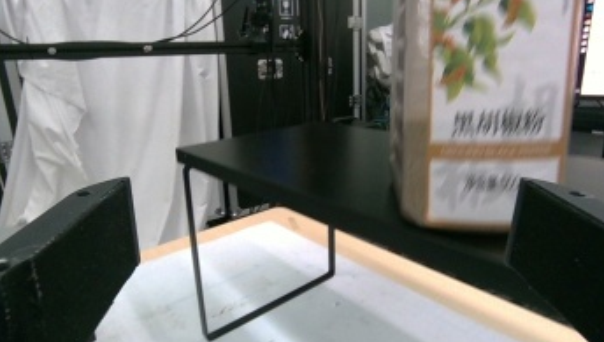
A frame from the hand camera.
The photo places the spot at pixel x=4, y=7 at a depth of 4.7 ft.
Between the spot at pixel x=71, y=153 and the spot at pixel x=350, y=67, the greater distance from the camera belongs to the spot at pixel x=350, y=67.
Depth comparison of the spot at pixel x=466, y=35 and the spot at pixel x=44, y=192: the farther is the spot at pixel x=44, y=192.
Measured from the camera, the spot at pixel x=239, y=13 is 6.5 ft away.
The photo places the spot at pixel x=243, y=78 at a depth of 6.8 ft.
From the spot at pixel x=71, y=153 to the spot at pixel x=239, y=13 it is 3.6 ft.
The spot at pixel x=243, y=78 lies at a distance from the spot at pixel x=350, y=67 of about 2.8 ft.
